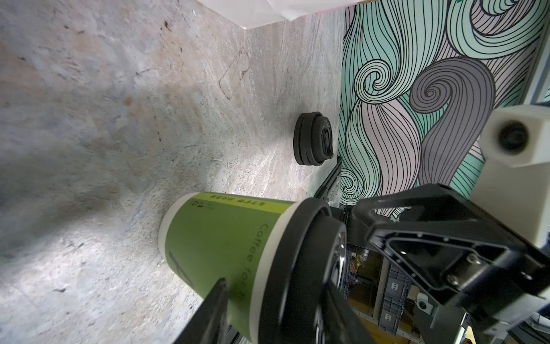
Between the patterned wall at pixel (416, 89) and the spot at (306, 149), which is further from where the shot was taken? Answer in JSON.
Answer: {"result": "patterned wall at pixel (416, 89)"}
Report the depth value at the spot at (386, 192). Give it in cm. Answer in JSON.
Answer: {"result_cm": 67.4}
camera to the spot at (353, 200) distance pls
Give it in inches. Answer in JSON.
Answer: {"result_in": 29.3}
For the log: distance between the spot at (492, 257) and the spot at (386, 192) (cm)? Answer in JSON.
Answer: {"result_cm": 60.8}
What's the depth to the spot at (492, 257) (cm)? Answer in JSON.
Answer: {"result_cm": 12.4}
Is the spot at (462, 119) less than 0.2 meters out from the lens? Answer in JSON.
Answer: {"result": false}
